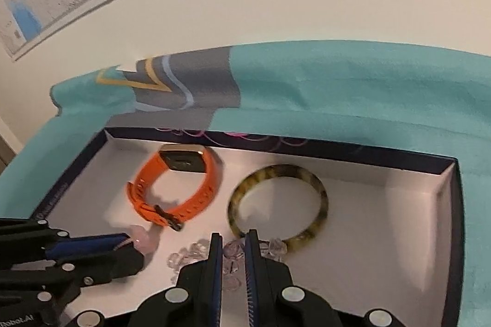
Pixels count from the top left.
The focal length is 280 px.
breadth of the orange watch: 7 centimetres
